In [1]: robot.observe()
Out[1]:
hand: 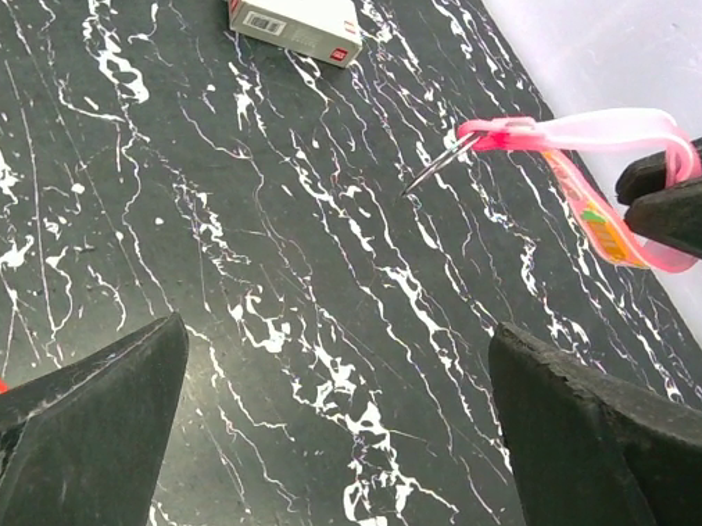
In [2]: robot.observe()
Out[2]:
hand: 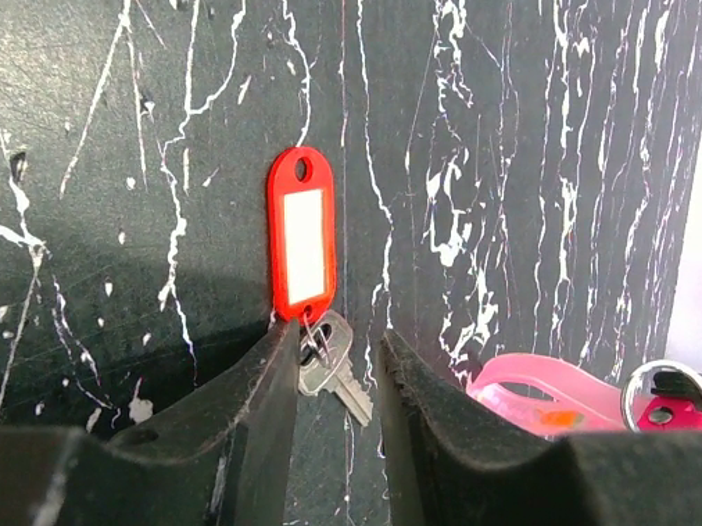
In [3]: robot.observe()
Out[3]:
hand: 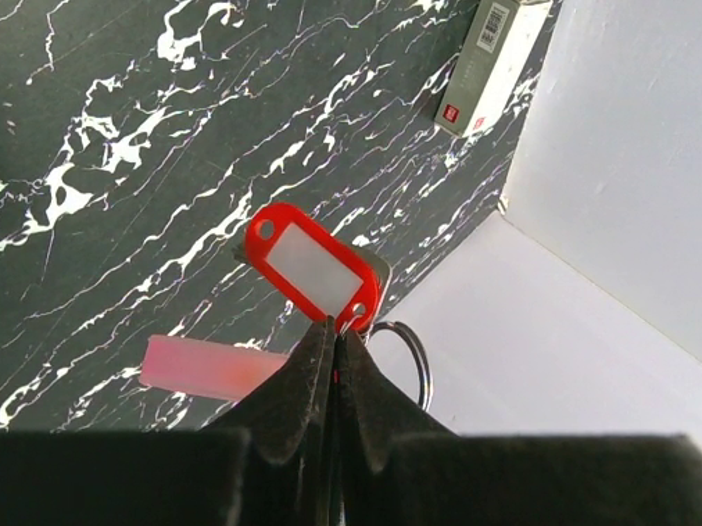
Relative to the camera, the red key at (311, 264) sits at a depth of 15.9 cm.
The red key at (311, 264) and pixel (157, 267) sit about 18.9 cm from each other.
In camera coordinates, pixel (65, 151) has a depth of 22.6 cm.
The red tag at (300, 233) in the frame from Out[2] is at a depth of 14.6 cm.
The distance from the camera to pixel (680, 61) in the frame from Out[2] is 46.3 cm.
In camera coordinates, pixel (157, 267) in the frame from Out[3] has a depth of 31.8 cm.
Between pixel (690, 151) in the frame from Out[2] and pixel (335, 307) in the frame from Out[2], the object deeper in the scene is pixel (690, 151) in the frame from Out[2].
